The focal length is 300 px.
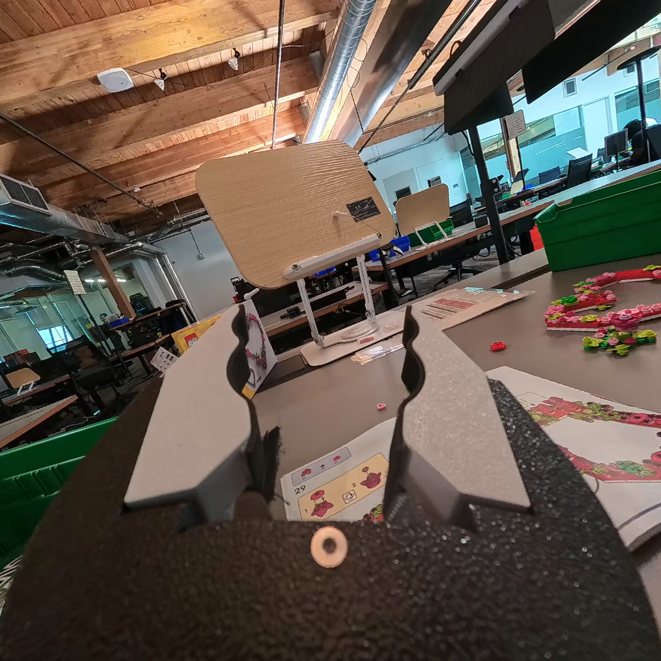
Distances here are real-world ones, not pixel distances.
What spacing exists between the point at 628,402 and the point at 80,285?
5793mm

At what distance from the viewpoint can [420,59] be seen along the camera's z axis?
4802mm

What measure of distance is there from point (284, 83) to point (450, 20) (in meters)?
2.33

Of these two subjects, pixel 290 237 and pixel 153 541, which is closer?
pixel 153 541

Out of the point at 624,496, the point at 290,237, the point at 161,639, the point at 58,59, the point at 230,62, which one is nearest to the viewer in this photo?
the point at 161,639

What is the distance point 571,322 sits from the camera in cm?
33.3

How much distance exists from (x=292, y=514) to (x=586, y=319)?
1.137ft

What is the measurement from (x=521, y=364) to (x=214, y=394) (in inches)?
12.65

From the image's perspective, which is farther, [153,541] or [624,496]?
[624,496]

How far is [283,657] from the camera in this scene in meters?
0.04

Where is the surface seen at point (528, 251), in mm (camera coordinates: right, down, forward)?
(1585, -628, 2466)

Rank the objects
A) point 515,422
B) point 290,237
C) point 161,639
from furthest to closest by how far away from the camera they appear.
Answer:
1. point 290,237
2. point 515,422
3. point 161,639

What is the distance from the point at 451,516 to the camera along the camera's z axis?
64mm

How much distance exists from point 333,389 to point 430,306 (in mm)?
320

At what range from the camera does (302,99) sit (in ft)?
16.59

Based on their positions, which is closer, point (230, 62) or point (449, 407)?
point (449, 407)

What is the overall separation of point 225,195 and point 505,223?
6.565ft

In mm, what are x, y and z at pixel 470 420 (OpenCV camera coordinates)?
(36, 23, 77)

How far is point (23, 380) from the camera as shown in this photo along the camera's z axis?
384.8cm

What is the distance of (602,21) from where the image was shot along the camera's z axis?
52.6 cm

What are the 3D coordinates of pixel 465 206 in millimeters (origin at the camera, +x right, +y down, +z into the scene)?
(1501, -1371, 3430)

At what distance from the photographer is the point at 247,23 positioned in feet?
9.36

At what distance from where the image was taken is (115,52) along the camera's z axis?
267.5 cm
